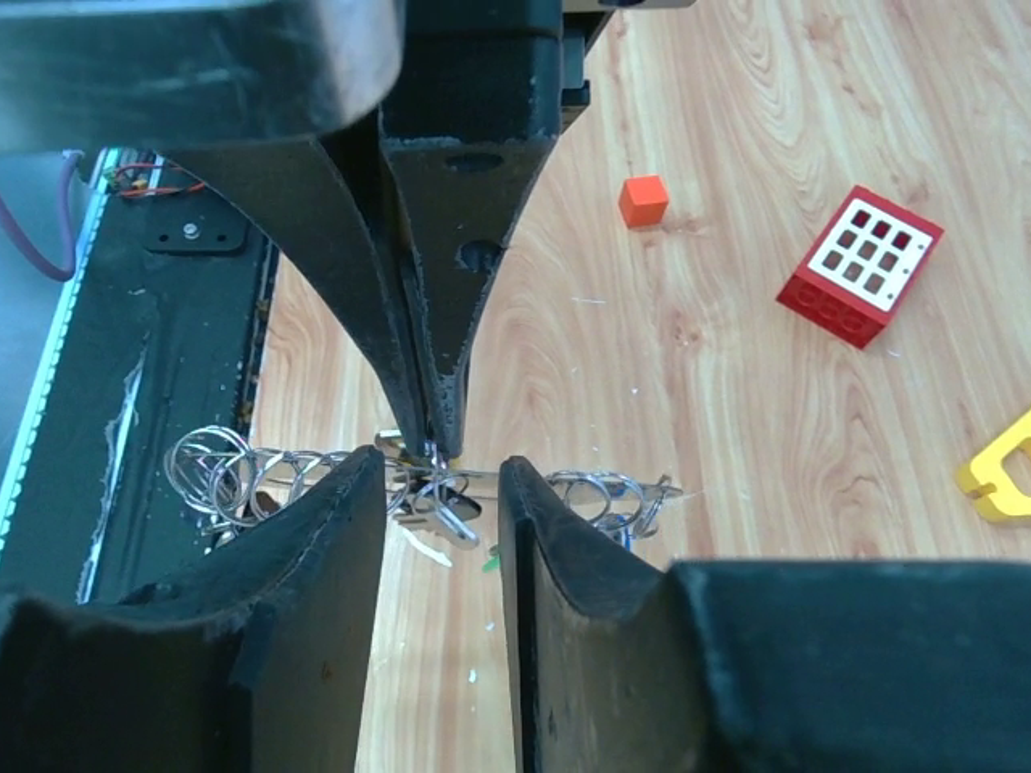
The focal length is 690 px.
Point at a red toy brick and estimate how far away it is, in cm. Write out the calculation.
Position in the image: (861, 266)
Edge pixels: (818, 239), (906, 293)
Size in pixels = √((906 - 818)² + (293 - 239)²) = 103 px
Physical size ≈ 6.2 cm
Depth = focal length × physical size / size in pixels = 690 × 6.2 / 103 = 41.5 cm
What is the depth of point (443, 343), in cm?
13.9
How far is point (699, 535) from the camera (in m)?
0.394
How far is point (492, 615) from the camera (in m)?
0.373
